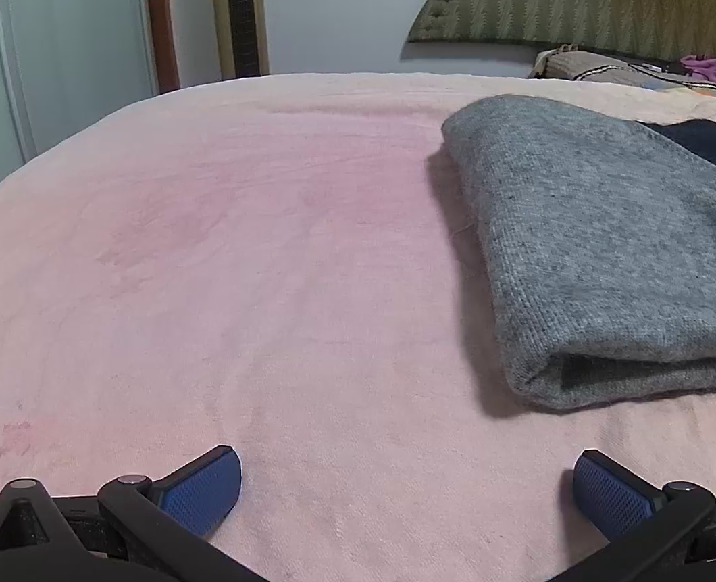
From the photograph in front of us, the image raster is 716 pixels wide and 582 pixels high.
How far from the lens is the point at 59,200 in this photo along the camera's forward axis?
367 mm

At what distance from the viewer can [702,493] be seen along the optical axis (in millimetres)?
78

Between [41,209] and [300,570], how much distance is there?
0.376 m

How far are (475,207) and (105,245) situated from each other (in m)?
0.220

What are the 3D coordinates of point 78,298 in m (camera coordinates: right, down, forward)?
(-0.150, 0.001, 0.241)

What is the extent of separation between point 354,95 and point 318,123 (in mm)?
109

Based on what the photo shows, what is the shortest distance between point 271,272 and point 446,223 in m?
0.099

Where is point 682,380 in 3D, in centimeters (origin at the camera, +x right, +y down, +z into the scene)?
(11.4, 3.0, 14.9)

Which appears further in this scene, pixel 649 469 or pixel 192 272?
pixel 192 272

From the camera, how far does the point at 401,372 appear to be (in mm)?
179

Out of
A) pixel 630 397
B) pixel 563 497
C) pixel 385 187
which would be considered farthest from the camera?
pixel 385 187

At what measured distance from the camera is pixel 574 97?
1.844 feet

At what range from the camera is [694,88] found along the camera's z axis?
3.071 feet

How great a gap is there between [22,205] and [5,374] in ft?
0.836

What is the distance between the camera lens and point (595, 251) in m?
0.187

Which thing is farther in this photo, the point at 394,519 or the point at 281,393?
the point at 281,393

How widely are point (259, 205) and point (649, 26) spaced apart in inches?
58.13

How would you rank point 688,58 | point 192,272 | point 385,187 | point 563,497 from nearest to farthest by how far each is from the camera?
point 563,497
point 192,272
point 385,187
point 688,58

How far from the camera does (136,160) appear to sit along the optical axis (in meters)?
0.424

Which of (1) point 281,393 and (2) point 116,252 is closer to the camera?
(1) point 281,393

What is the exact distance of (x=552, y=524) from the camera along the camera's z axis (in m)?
0.122

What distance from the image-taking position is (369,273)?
0.235 meters

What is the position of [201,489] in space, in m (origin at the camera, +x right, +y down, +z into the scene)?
(-0.040, 0.049, 0.115)
